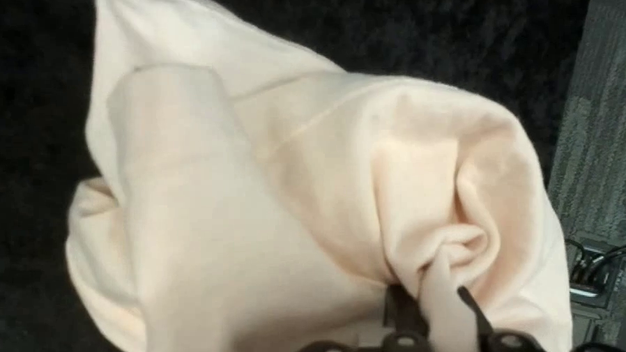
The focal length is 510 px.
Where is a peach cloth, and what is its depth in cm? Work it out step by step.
Position in the image: (308, 182)
Edges: (70, 231), (544, 188)
Size in pixels = √((544 - 70)² + (231 - 188)²) = 476 px
Actual size ≈ 15.8 cm
Depth = focal length × actual size / size in pixels = 510 × 15.8 / 476 = 16.9 cm
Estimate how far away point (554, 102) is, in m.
0.224
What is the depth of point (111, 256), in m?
0.171
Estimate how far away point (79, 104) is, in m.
0.182
